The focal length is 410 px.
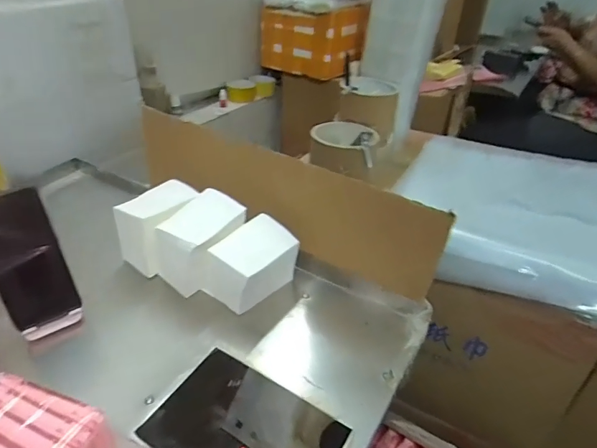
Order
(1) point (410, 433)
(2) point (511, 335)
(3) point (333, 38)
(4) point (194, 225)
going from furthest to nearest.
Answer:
1. (3) point (333, 38)
2. (2) point (511, 335)
3. (4) point (194, 225)
4. (1) point (410, 433)

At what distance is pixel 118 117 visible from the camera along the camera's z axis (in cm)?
85.4

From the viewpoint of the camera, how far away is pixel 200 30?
1.253 m

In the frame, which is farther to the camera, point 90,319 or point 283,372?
point 90,319

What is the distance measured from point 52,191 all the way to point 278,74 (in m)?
0.830

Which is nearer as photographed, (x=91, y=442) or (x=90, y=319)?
(x=91, y=442)

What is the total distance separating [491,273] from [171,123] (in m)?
0.513

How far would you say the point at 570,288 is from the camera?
0.521 m

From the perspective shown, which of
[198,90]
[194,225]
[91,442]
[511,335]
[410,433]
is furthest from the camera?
[198,90]

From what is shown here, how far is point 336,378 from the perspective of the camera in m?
0.449

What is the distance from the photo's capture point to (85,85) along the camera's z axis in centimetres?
76.0

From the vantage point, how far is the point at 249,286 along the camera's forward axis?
483 mm

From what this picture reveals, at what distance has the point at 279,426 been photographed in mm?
554

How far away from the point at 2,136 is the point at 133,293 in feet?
1.267

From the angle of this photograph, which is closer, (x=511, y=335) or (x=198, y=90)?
(x=511, y=335)

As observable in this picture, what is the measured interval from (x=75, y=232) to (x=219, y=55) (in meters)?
0.865

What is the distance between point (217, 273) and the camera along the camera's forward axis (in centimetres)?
49.1

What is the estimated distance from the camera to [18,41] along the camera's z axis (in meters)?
0.632

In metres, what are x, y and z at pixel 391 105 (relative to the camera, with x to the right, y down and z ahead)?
(0.145, -0.186, 0.667)

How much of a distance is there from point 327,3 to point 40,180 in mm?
816

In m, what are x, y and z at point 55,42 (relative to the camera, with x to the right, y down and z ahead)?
(-0.419, -0.313, 0.680)

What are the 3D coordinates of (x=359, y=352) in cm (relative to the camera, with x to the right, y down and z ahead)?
(6.9, 15.0, 49.0)

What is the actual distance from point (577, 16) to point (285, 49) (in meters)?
0.999
